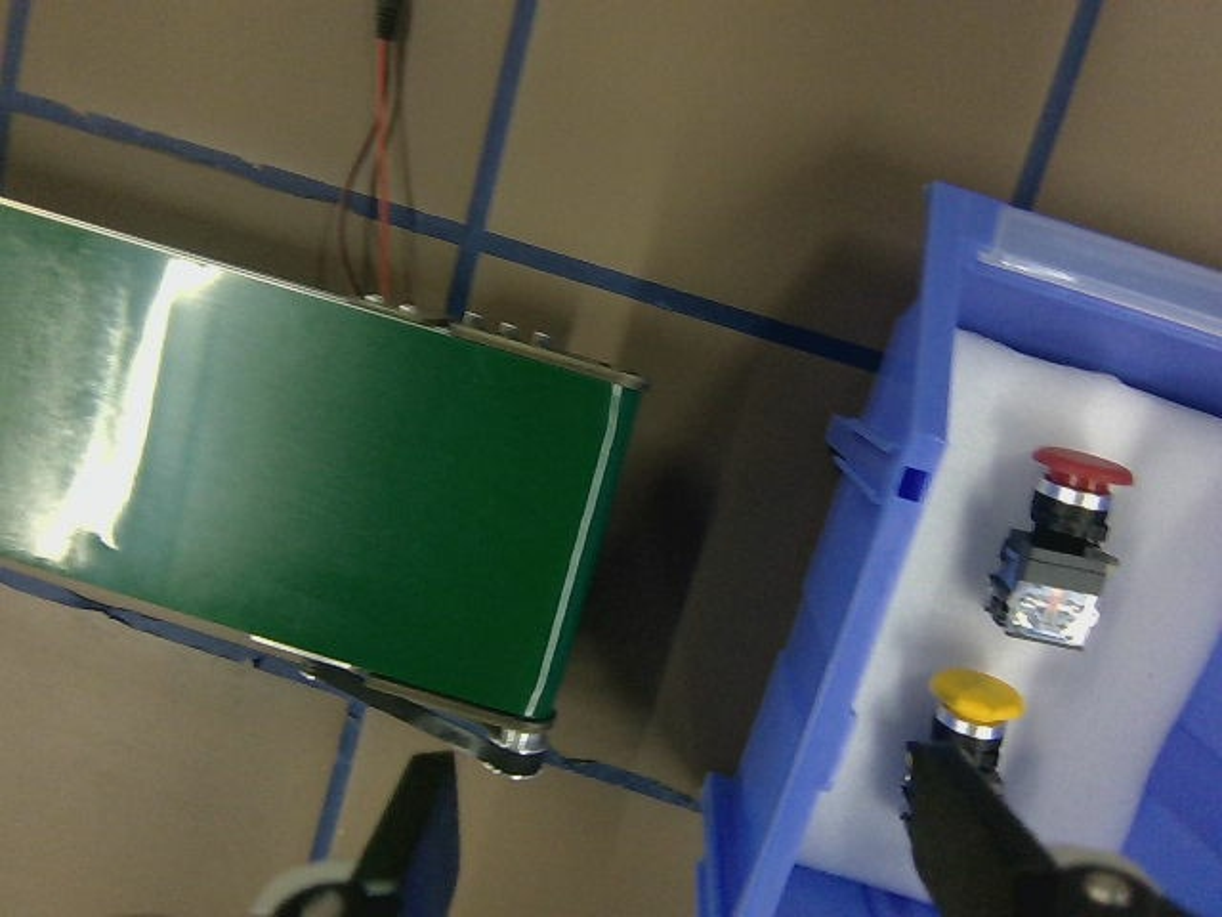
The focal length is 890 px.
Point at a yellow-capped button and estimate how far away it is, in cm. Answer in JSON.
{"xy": [974, 696], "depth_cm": 38.1}
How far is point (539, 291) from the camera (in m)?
0.422
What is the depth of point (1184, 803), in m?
0.383
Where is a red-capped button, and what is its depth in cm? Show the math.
Position in the image: (1075, 469)
Endpoints: (1036, 460), (1130, 483)
Size in the image = sqrt((1130 - 1036)^2 + (483 - 460)^2) = 97 px
True size: about 3.8 cm
Depth = focal length * true size / size in the image = 890 * 3.8 / 97 = 34.9 cm
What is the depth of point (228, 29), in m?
0.414
